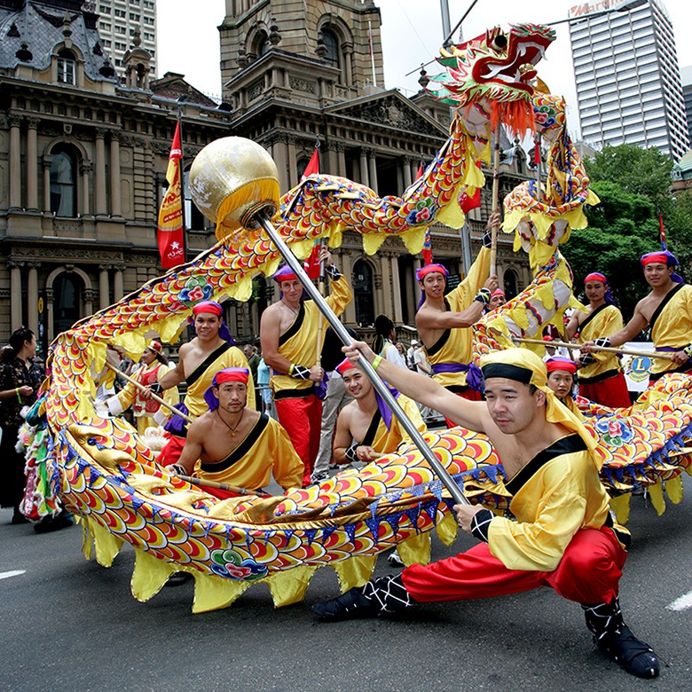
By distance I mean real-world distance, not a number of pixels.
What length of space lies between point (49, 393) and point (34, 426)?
1.16 m

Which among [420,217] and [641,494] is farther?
[641,494]

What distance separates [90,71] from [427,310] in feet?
83.4

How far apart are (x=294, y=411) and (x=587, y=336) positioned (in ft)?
12.1

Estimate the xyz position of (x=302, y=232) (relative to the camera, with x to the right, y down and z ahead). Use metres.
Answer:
(-0.30, -0.78, 4.33)

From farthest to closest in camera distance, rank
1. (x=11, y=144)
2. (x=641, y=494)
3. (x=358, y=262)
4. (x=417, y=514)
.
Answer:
(x=358, y=262) > (x=11, y=144) > (x=641, y=494) > (x=417, y=514)

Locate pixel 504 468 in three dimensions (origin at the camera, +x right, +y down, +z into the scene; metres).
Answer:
(0.74, 0.57, 2.92)

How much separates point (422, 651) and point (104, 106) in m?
26.4

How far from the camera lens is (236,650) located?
2988mm

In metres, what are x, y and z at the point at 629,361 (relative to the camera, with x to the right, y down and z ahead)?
(3.89, 0.21, 8.59)

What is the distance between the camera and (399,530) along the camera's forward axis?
3.17m

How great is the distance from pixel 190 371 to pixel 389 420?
5.43 ft

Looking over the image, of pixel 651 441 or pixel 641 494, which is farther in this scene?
pixel 641 494

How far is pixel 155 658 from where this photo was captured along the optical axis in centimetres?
296

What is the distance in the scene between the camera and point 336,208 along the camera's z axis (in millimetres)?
4258

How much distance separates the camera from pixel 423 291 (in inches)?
205

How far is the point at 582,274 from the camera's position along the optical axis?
31500 millimetres

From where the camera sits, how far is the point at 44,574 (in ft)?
14.9

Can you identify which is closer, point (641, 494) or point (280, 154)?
point (641, 494)

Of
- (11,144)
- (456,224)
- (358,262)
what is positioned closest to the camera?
(456,224)

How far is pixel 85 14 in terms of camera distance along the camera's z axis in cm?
2786

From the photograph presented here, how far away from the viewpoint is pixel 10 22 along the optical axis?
1031 inches

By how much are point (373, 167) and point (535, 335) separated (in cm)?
2553
